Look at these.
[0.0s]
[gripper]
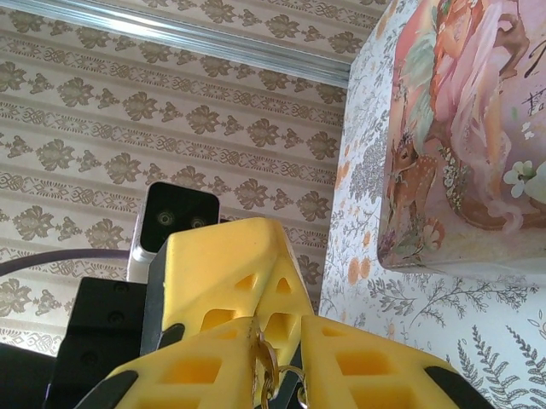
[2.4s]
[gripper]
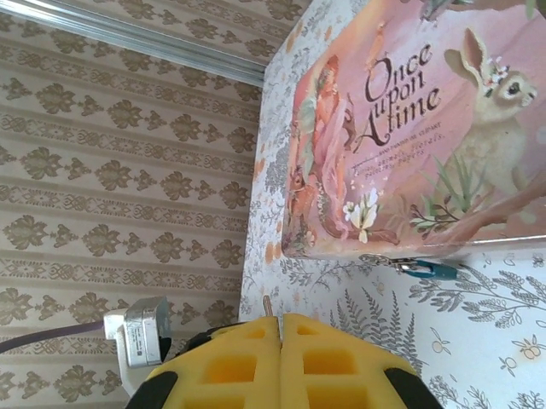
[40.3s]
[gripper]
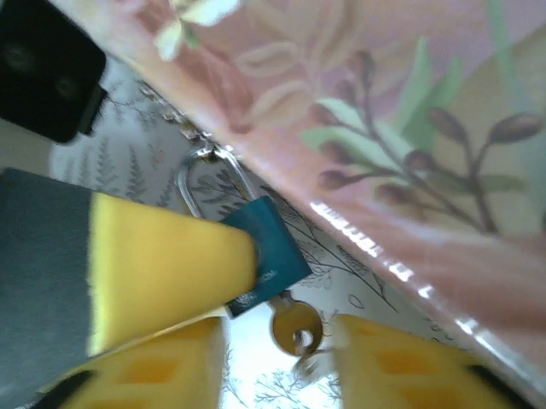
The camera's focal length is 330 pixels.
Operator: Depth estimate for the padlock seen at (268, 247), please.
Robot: 3.5 in
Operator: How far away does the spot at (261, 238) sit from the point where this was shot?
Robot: 3.5 in
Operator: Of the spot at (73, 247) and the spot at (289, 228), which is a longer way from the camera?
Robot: the spot at (289, 228)
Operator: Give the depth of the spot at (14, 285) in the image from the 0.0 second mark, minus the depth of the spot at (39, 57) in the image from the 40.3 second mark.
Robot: 19.9 in
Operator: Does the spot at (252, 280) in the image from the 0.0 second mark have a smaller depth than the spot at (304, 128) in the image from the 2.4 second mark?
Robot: yep
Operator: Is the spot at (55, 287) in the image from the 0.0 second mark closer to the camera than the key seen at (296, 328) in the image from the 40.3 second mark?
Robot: nope
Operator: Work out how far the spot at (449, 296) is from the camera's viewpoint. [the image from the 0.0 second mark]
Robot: 10.4 in
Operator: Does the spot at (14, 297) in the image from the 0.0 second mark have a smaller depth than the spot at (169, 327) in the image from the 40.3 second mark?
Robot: nope
